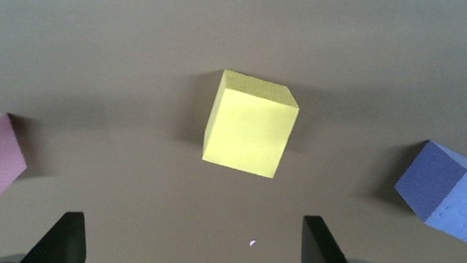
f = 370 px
Q1. Compared to the purple cube at <457, 193>, is the yellow cube at <251, 126> down or up on screen?
A1. up

Q2. Horizontally in the photo, is the path from the yellow cube at <251, 126> to the purple cube at <457, 193> to the right or to the left?
A2. right

Q3. Does the gripper undershoot the purple cube at <457, 193> with its fingertips when it advances 13 inches in its pointing direction?
A3. no

